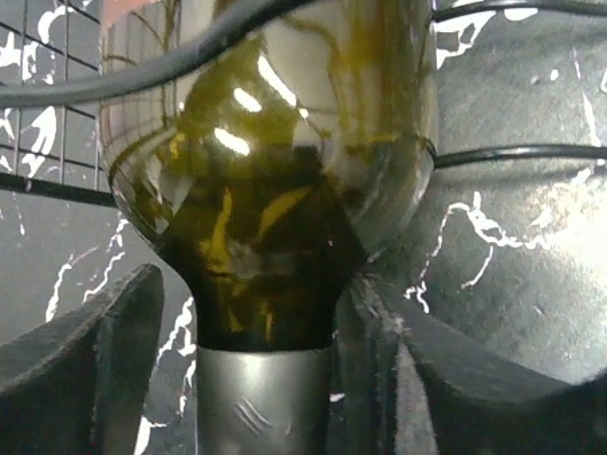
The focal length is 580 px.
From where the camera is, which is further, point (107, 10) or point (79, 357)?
point (107, 10)

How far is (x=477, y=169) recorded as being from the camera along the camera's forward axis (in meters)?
0.16

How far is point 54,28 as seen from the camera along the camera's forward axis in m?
0.22

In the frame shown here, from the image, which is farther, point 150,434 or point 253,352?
point 150,434

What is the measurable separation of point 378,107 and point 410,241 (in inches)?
2.85

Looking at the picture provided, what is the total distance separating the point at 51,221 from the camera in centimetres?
21.1

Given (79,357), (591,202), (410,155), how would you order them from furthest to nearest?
(591,202)
(410,155)
(79,357)

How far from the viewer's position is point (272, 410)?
0.12m

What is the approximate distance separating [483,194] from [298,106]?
0.276 feet

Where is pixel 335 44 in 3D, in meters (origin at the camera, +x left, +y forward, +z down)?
(-0.005, 0.095, -0.030)

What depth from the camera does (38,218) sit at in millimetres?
213

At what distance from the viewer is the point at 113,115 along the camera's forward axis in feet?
0.34

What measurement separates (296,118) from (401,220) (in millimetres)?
35

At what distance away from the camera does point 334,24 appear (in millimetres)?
95

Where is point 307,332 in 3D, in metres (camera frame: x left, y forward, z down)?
(-0.001, 0.116, 0.021)

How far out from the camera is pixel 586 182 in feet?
0.50

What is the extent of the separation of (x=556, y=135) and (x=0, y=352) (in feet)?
0.46

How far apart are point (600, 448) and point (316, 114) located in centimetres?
6.8

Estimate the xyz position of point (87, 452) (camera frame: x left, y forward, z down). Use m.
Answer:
(0.032, 0.084, 0.033)

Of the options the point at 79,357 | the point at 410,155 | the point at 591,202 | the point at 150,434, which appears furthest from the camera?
the point at 150,434

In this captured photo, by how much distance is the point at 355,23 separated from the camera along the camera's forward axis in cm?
9.7

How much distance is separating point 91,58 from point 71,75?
0.01 metres

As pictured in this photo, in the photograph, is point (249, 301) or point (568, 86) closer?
point (249, 301)
